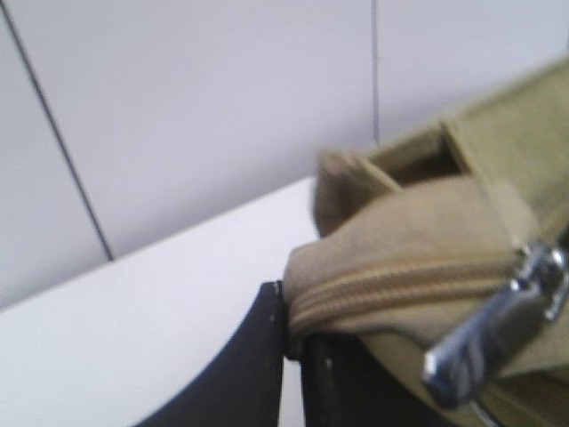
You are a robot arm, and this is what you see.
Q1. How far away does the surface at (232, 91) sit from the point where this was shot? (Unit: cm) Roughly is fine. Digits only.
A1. 44

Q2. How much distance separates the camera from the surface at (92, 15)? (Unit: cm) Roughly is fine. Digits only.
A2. 34

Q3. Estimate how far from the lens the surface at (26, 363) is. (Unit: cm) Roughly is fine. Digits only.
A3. 31

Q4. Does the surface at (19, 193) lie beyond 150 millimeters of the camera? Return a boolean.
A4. true

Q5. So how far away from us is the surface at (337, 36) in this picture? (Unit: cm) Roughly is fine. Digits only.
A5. 48

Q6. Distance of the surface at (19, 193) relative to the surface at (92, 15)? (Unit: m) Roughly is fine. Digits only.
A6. 0.15

